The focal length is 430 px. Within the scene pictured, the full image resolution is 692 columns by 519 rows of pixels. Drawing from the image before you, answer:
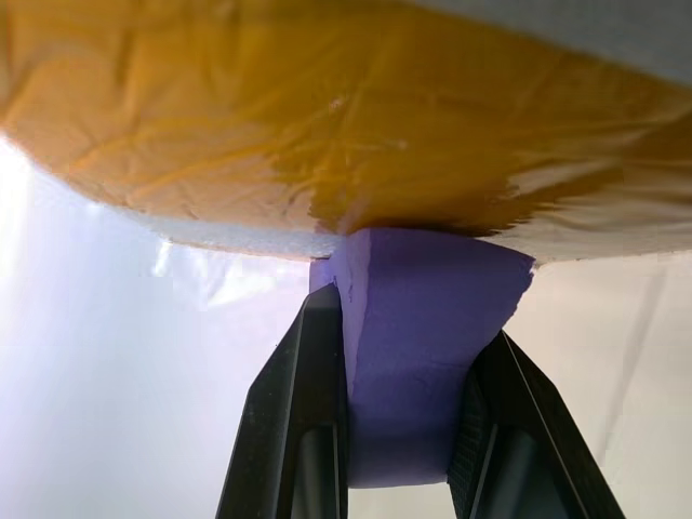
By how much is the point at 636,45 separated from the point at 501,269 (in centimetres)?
3.2

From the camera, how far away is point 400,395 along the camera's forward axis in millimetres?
67

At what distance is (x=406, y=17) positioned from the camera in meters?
0.035

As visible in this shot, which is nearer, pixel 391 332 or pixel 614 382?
pixel 391 332

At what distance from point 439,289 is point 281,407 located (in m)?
0.028

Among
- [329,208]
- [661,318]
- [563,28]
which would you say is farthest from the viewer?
[661,318]

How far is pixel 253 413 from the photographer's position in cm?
6.0

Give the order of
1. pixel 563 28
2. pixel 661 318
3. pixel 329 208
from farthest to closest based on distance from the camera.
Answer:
1. pixel 661 318
2. pixel 329 208
3. pixel 563 28

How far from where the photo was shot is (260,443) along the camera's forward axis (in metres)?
0.057

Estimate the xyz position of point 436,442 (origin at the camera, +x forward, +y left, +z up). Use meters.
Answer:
(0.071, -0.015, -0.030)

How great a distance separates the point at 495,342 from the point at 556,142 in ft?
0.128

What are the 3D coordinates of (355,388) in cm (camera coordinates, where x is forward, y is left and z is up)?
(6.5, -0.1, -1.9)

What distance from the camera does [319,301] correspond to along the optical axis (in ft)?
0.257

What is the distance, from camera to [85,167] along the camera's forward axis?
56mm

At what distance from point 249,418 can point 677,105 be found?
0.062 meters

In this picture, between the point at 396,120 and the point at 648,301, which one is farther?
the point at 648,301

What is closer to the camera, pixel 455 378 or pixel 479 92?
pixel 479 92

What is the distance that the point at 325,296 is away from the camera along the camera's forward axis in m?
0.079

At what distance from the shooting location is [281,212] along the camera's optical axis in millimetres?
63

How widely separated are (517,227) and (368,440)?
4.1 centimetres

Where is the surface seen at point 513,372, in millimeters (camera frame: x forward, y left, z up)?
(68, -27, -18)

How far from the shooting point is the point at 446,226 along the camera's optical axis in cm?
6.2
